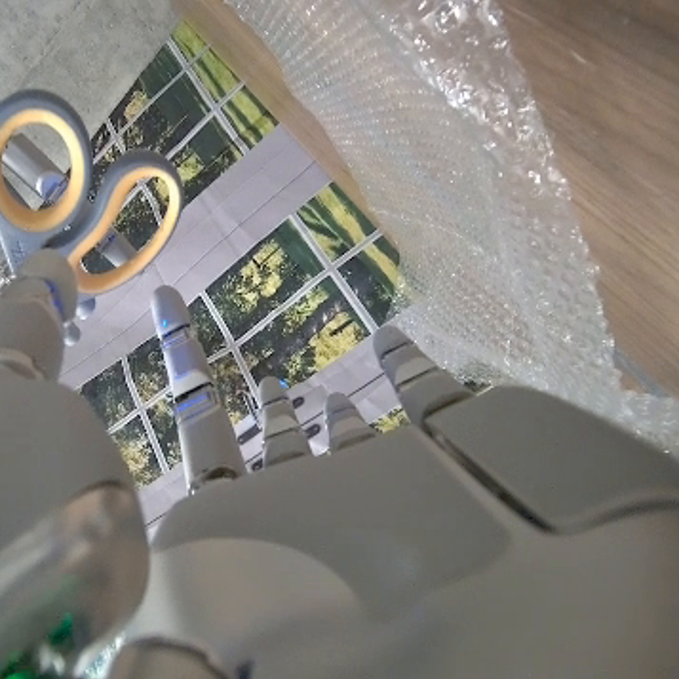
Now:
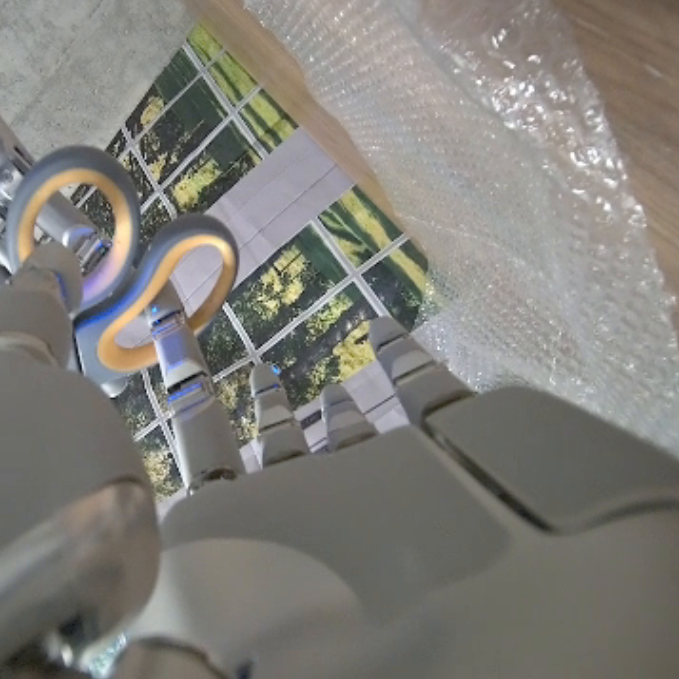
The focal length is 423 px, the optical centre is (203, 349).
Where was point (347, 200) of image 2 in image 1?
[324, 196]
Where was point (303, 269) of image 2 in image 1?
[281, 262]
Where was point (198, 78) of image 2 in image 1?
[182, 74]
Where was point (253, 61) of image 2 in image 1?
[235, 58]
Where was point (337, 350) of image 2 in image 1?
[313, 342]
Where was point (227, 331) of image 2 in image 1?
[206, 323]
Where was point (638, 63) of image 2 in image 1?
[565, 50]
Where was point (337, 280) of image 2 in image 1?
[314, 274]
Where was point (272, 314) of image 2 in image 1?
[251, 307]
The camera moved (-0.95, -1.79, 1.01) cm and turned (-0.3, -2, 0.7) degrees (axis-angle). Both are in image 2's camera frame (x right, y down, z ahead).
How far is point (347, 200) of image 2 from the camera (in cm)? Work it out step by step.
Match in image 1: (324, 196)
Lens distortion: small, but non-square pixels can throw off triangulation
Estimated depth ≈ 67.6 cm
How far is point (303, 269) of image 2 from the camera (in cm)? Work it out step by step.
Match in image 1: (281, 262)
Lens distortion: small, but non-square pixels can throw off triangulation
Estimated depth ≈ 69.3 cm
